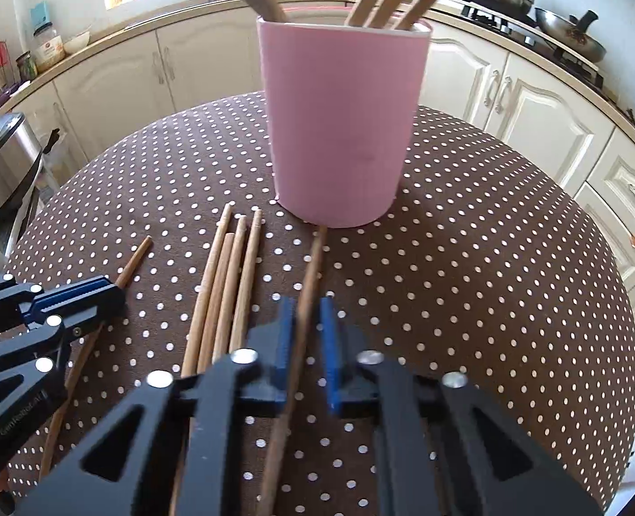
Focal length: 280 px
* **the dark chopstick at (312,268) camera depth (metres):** 0.140
